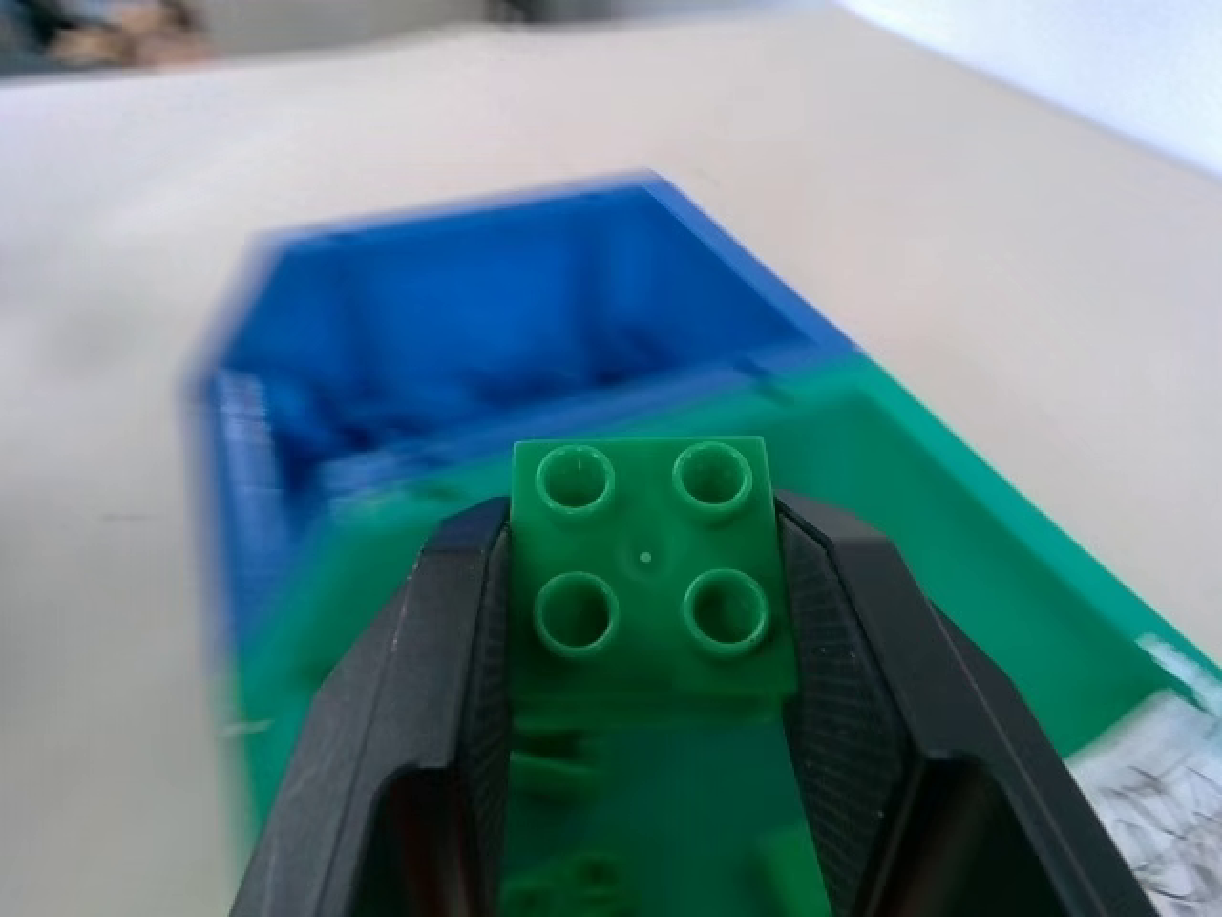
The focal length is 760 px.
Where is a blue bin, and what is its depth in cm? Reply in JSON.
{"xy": [401, 348], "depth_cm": 26.5}
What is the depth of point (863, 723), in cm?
6.2
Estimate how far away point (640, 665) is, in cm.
7.9
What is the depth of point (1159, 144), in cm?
51.2
